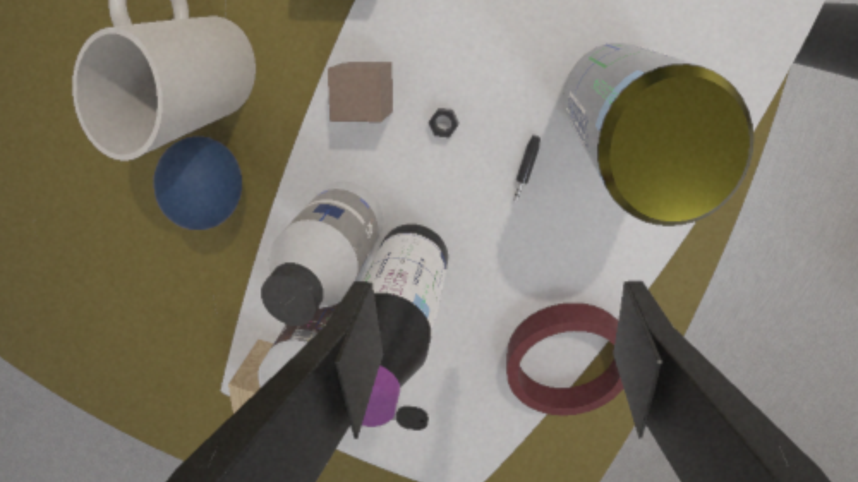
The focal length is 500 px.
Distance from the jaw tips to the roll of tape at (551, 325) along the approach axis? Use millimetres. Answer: Looks like 166 mm.
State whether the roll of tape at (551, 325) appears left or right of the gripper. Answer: Right, I think.
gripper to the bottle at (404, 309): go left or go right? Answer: Left, I think.
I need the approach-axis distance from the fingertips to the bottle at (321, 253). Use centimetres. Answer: About 10.9 cm along the axis.
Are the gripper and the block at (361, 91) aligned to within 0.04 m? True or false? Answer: False
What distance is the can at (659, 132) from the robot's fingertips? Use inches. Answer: Something like 3.8 in.
